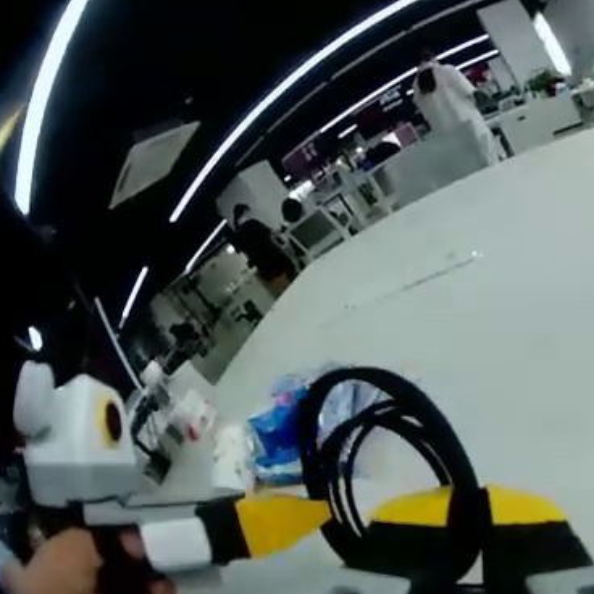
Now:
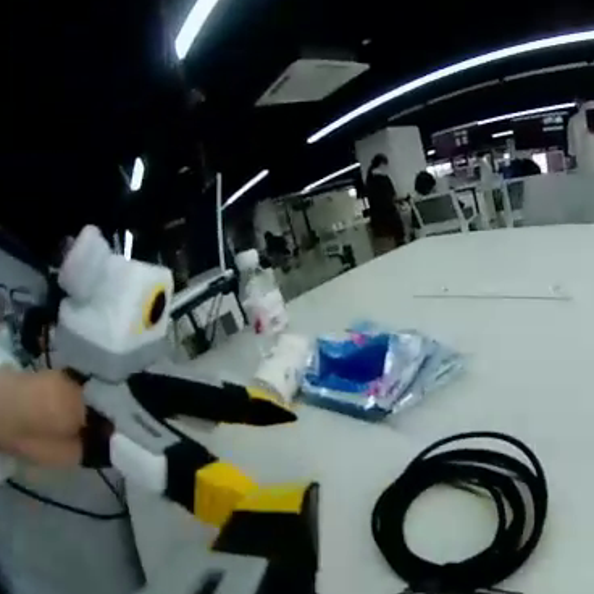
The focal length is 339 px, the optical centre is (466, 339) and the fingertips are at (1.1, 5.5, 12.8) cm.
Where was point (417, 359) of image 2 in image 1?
[346, 393]
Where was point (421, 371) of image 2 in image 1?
[356, 403]
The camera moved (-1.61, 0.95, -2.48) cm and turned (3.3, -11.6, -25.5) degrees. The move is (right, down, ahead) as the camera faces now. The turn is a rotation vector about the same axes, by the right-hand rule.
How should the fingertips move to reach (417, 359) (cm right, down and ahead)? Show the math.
Match in image 1: (346, 393)
Lens distortion: too large to triangulate
Depth by eye: about 33.0 cm
Right of the camera = (x - centre x) * depth / focal length = (417 - 466) * 33.0 / 339 = -4.8 cm
Down from the camera = (y - centre y) * depth / focal length = (359 - 339) * 33.0 / 339 = 1.9 cm
Offset = (right, down, depth) - fingertips = (-4.8, 1.9, 33.0) - (1.1, 5.5, 12.8) = (-5.9, -3.6, 20.2) cm
Between the fingers? no
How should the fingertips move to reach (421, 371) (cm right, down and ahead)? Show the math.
Match in image 1: (356, 403)
Lens distortion: too large to triangulate
Depth by eye: about 33.1 cm
Right of the camera = (x - centre x) * depth / focal length = (421 - 466) * 33.1 / 339 = -4.4 cm
Down from the camera = (y - centre y) * depth / focal length = (371 - 339) * 33.1 / 339 = 3.1 cm
Offset = (right, down, depth) - fingertips = (-4.4, 3.1, 33.1) - (1.1, 5.5, 12.8) = (-5.5, -2.4, 20.3) cm
Between the fingers? no
